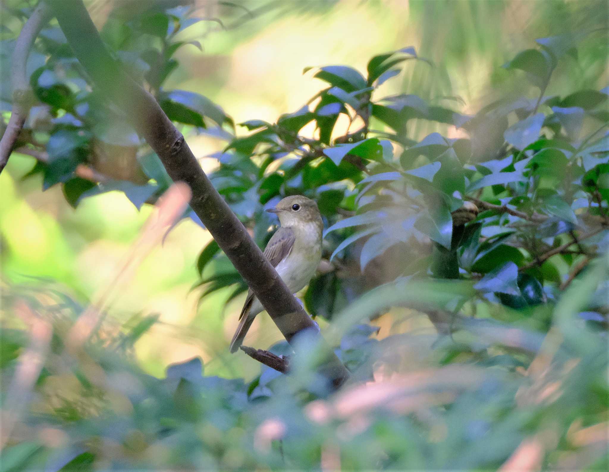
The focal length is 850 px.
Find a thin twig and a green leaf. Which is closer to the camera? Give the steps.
Thin twig: at (559, 250), depth ≈ 64.2 cm
Green leaf: at (191, 108), depth ≈ 75.7 cm
Comparison: 64.2 < 75.7
Answer: thin twig
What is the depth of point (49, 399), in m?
0.410
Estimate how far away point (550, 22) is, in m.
0.479
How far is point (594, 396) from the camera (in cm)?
38.5
